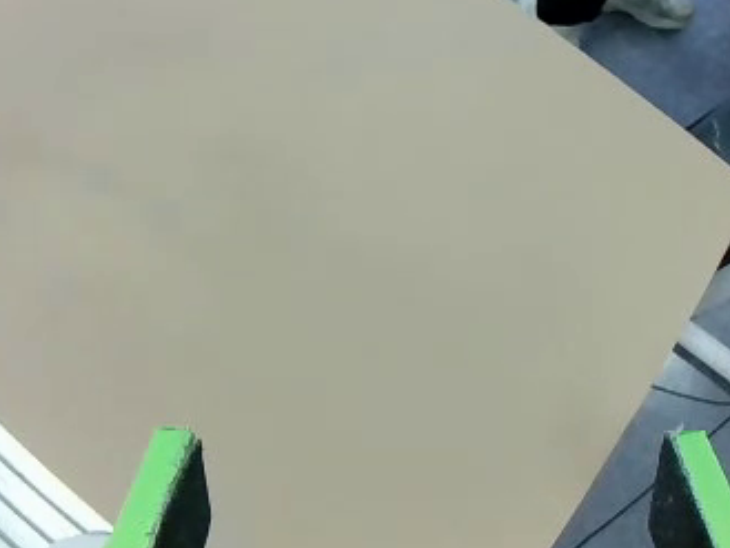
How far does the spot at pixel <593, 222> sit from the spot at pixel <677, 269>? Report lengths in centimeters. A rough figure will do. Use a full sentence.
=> The spot at pixel <593, 222> lies at a distance from the spot at pixel <677, 269> of about 9 cm.
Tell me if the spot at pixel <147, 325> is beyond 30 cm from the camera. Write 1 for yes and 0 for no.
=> 1
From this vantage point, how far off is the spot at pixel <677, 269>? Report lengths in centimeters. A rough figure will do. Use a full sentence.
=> The z-distance from the camera to the spot at pixel <677, 269> is 70 cm.
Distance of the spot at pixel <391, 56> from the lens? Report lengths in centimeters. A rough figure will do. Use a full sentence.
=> In this image, the depth of the spot at pixel <391, 56> is roughly 72 cm.
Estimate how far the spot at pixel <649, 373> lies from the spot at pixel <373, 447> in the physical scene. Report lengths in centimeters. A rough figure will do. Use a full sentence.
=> Measured point to point, the spot at pixel <373, 447> and the spot at pixel <649, 373> are 25 cm apart.
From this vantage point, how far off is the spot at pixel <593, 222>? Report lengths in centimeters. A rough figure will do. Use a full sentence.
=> Relative to the camera, the spot at pixel <593, 222> sits at a depth of 70 cm.
